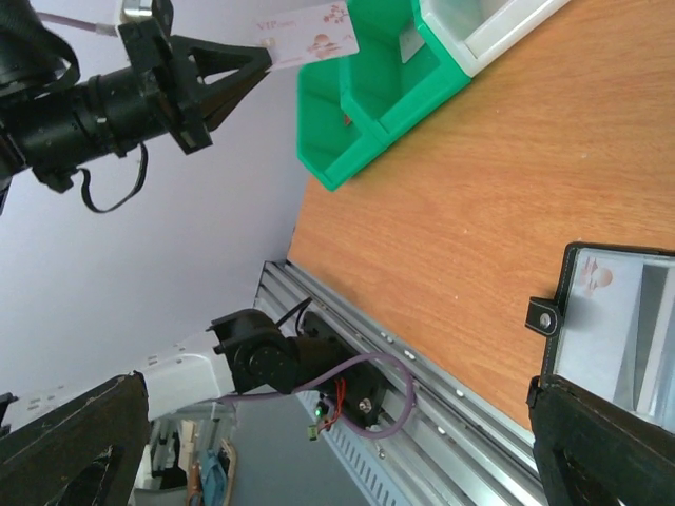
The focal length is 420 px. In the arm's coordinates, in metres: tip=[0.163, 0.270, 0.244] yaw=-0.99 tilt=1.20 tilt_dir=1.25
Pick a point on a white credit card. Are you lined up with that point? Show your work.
White credit card: pixel (314, 34)
Where the gripper would land if lowered straight down: right of the picture
Error right in the picture ≈ -0.146 m
Error up in the picture ≈ 0.295 m
Picture right, in the arm's axes = (cos(yaw), sin(yaw)) = (cos(-0.99), sin(-0.99)) = (0.549, -0.836)
Picture up, in the arm's axes = (-sin(yaw), cos(yaw)) = (0.836, 0.549)
Move = error right × picture right + error up × picture up = -0.146 × (0.549, -0.836) + 0.295 × (0.836, 0.549) = (0.166, 0.284) m
New position = tip + move = (0.163, 0.270) + (0.166, 0.284) = (0.329, 0.554) m
Length of the move = √(0.166² + 0.284²) = 0.329 m
Lined up (within 0.02 m)? 0.329 ≥ 0.02, so no
